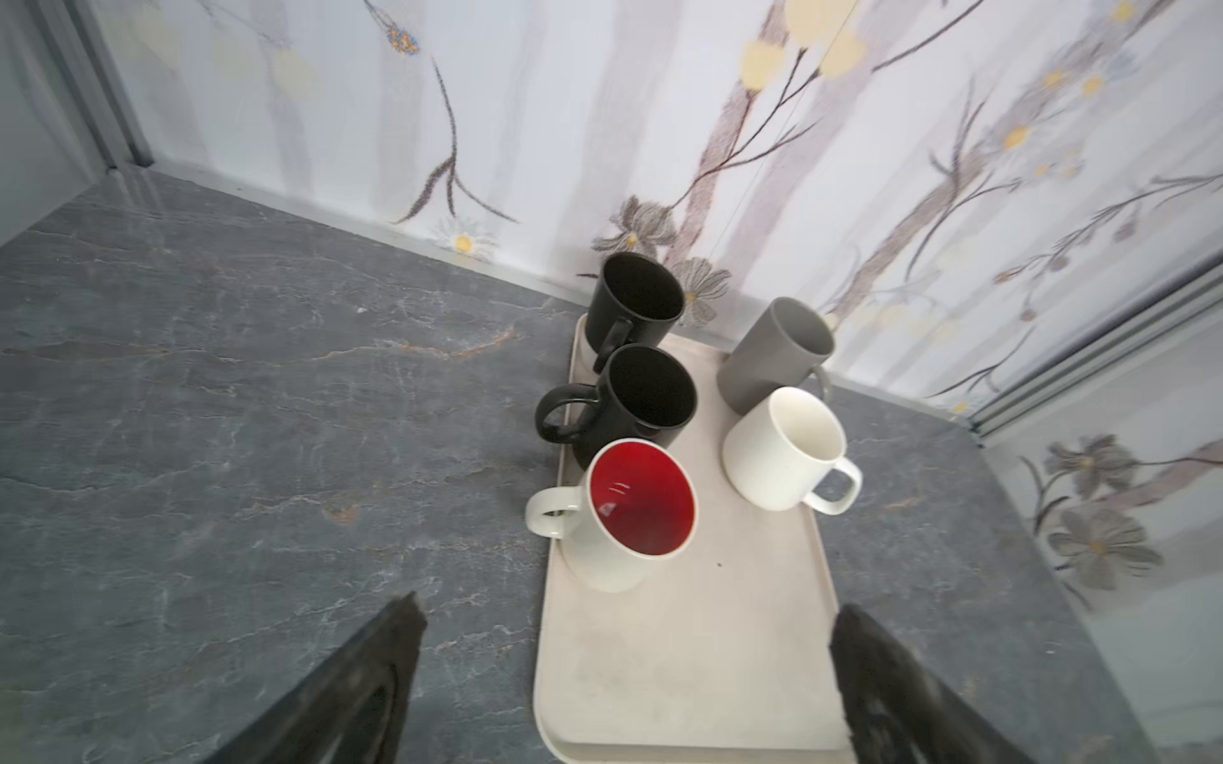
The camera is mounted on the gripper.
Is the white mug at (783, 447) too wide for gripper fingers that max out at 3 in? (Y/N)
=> Y
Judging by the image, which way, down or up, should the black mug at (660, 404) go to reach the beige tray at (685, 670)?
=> Down
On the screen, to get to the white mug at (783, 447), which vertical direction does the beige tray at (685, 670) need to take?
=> Up
